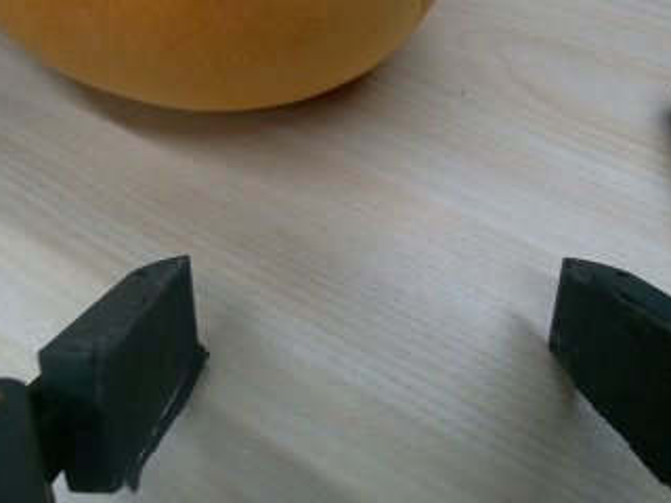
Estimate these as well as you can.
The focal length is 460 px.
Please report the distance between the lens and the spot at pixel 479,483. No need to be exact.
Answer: About 91 mm.
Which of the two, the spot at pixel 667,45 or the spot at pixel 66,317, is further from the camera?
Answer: The spot at pixel 667,45.
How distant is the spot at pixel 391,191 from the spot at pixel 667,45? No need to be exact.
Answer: About 115 mm.
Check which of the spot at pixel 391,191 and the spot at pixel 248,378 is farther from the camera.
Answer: The spot at pixel 391,191.
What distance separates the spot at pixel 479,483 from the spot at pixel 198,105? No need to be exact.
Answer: About 109 mm.
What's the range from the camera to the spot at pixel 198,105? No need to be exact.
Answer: About 117 mm.
